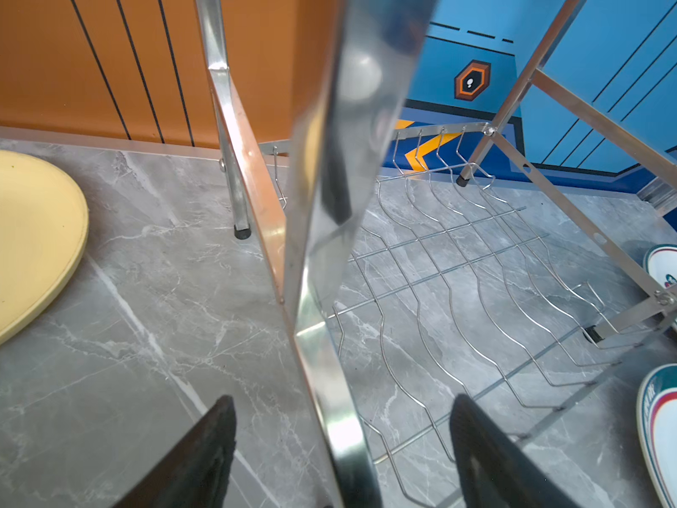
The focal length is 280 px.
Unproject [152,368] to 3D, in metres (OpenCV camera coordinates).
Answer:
(-0.135, 0.078, 0.212)

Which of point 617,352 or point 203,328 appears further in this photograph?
point 617,352

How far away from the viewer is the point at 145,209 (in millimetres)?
285

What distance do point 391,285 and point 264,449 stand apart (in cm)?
16.6

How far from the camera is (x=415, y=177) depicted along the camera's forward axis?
0.407m

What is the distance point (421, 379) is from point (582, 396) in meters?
0.158

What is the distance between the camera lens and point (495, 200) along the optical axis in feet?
1.313

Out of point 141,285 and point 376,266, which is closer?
point 141,285

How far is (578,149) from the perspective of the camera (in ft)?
1.431

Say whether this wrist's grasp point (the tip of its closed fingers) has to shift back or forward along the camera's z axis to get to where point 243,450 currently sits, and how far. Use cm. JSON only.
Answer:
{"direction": "forward", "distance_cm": 10.0}

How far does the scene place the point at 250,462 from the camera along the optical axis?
19.2 cm

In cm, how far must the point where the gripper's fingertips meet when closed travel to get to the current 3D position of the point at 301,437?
13.4

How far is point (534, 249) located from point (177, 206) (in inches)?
16.61

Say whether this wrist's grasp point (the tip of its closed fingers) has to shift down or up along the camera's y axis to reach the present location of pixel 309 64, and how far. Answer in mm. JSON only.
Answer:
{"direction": "up", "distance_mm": 77}

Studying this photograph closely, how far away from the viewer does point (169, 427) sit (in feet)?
0.640

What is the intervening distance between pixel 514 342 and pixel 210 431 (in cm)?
29.2

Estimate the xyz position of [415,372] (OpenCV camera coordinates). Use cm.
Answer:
(6.6, 9.5, 24.4)

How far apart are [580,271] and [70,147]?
0.607 m

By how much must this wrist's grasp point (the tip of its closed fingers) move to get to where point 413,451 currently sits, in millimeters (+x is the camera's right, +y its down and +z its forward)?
(54, 87, 117)

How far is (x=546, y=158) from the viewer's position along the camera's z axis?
1.464ft

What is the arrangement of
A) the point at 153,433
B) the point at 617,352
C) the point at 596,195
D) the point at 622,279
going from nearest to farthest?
the point at 153,433, the point at 617,352, the point at 622,279, the point at 596,195

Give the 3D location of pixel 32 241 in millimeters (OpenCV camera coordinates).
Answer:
(-252, -10, 241)

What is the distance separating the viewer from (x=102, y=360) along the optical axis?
0.210 meters

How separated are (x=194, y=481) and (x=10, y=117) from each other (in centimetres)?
47.1

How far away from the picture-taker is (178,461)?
0.220 feet

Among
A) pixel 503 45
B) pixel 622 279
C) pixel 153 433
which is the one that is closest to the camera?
pixel 153 433

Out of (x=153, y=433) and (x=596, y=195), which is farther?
(x=596, y=195)
